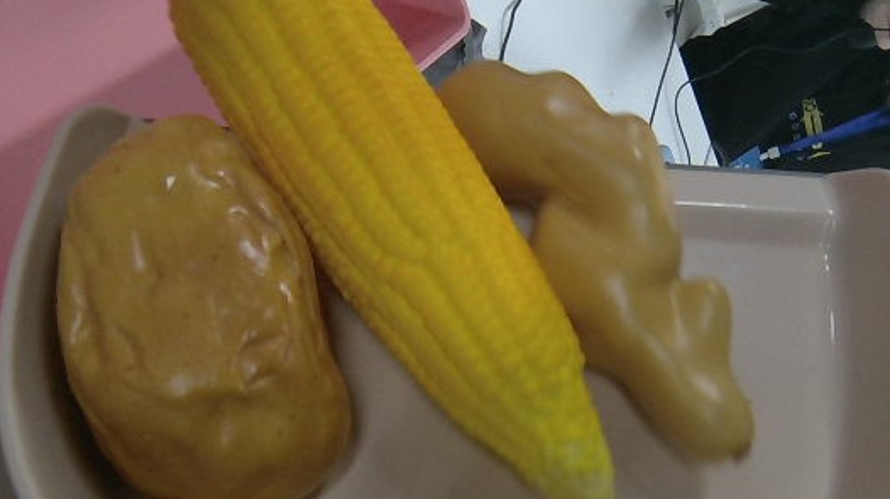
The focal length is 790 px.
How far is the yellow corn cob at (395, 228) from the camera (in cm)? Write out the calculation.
True size: about 4.4 cm
Edge pixels: (327, 273), (483, 171)
Apparent size = sqrt((483 - 327)^2 + (273 - 171)^2) = 186 px
Distance from the camera = focal length * true size / apparent size = 790 * 4.4 / 186 = 18.7 cm
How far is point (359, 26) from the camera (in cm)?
17.4
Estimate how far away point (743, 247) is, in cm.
23.3
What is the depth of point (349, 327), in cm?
20.3
